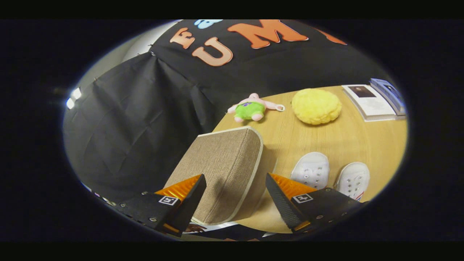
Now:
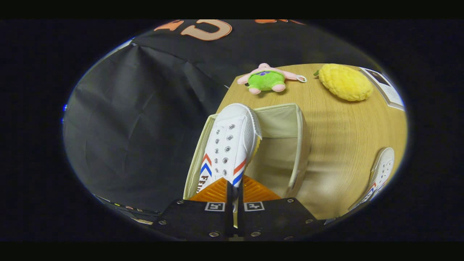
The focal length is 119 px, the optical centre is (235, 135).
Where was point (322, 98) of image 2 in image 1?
[291, 123]
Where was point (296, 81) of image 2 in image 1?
[275, 110]
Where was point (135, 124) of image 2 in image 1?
[141, 133]
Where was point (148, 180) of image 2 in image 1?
[140, 184]
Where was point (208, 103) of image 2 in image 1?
[207, 127]
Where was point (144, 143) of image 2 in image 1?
[145, 151]
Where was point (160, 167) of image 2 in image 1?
[153, 175]
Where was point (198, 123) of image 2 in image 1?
hidden
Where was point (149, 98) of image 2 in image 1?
[157, 114]
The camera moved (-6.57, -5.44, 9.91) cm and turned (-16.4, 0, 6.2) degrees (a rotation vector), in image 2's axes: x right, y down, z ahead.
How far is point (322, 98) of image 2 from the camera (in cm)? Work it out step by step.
In image 1: (291, 123)
Lens distortion: too large to triangulate
Estimated depth ~ 26.6 cm
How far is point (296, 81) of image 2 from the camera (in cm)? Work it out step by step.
In image 1: (275, 110)
Lens distortion: too large to triangulate
Estimated depth ~ 35.2 cm
